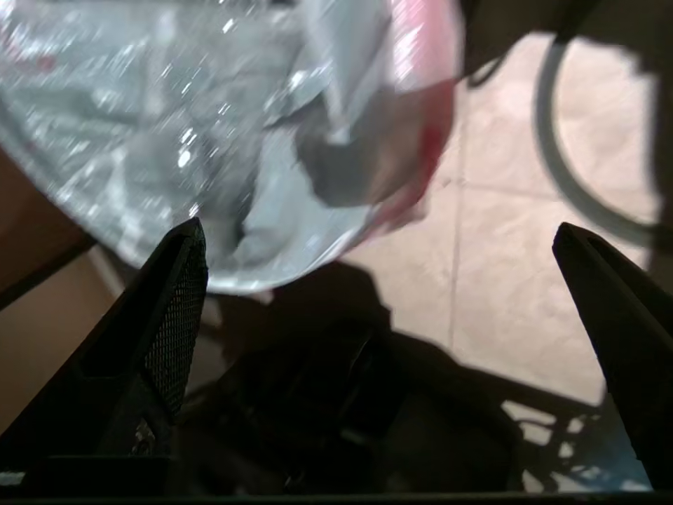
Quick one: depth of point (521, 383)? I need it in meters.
0.57

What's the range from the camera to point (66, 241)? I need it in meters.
0.77

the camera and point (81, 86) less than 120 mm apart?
no

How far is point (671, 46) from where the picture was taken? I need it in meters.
0.31

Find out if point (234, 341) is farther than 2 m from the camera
no

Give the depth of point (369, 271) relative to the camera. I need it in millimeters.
582

